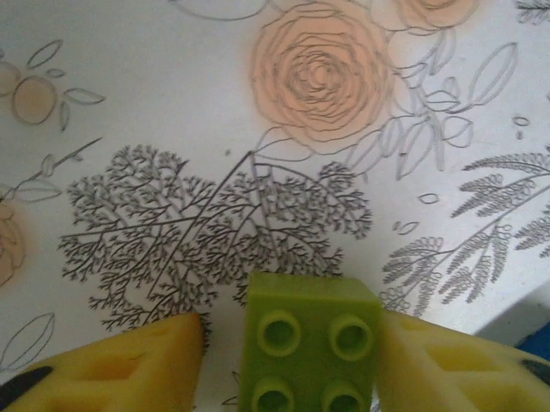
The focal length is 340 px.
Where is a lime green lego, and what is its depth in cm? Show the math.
Position in the image: (314, 343)
Opposite edges: (243, 341), (378, 350)
Apparent span = √((378 − 243)² + (350 − 341)²) = 135 px
Physical span ≈ 3.3 cm
Depth = focal length × physical span ÷ apparent span = 340 × 3.3 ÷ 135 = 8.3 cm
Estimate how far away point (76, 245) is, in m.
0.092
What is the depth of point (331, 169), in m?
0.094
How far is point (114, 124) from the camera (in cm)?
9.0
